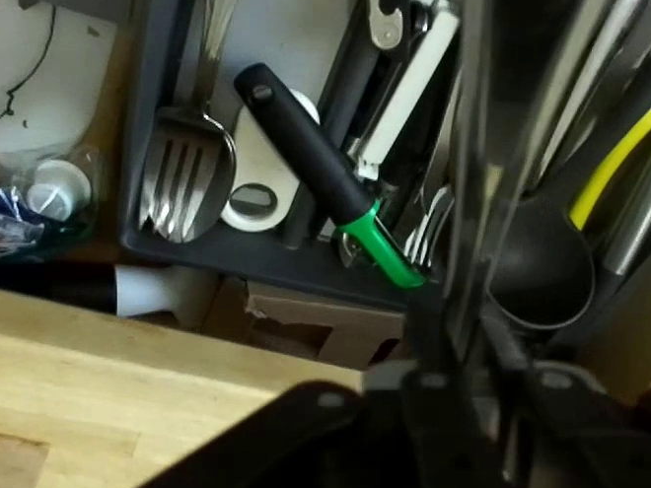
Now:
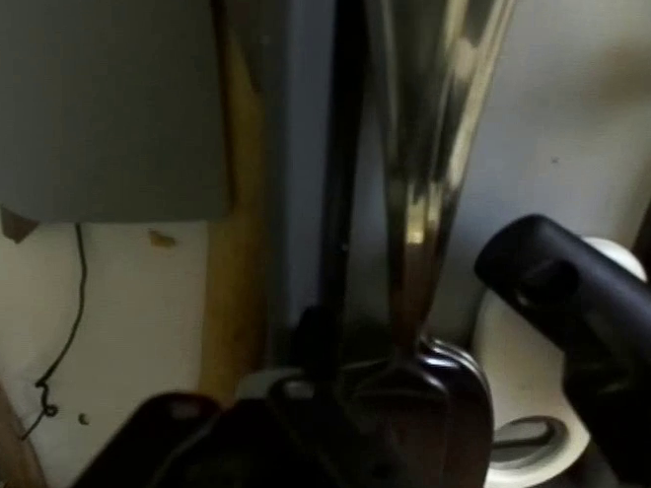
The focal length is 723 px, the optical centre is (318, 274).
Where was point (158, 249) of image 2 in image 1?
[89, 36]
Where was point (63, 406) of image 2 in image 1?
[16, 112]
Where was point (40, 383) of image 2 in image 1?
[9, 93]
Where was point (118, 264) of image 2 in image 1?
[67, 37]
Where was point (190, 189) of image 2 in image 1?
[111, 6]
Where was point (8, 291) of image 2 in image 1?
[9, 35]
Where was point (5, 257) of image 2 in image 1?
[13, 17]
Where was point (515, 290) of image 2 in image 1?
[246, 96]
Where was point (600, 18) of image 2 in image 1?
out of view
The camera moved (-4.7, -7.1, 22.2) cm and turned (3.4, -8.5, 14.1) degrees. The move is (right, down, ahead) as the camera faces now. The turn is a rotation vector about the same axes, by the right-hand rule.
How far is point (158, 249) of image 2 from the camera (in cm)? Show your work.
Same point in image 1: (89, 36)
Lens distortion: small
With the camera's turn undone = (89, 36) rotated by (-3.4, 8.5, -14.1) degrees = (162, 137)
Shift in y = 137 - 249 = -112 px
Pixels from centre = 137 - 274 = -137 px
Depth = (focal length * move down - pixels from centre * move ahead) / shift = (723 * (-7.1) - (-137) * 22.2) / (-112) = (-5133.3 - (-3041.4)) / (-112) = -2091.9 / (-112) = 18.7 cm
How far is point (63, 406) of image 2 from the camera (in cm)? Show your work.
Same point in image 1: (16, 112)
Lens distortion: small
With the camera's turn undone = (16, 112) rotated by (-3.4, 8.5, -14.1) degrees = (114, 224)
Shift in y = 224 - 406 = -182 px
Pixels from centre = 224 - 274 = -50 px
Depth = (focal length * move down - pixels from centre * move ahead) / shift = (723 * (-7.1) - (-50) * 22.2) / (-182) = (-5133.3 - (-1110)) / (-182) = -4023.3 / (-182) = 22.1 cm
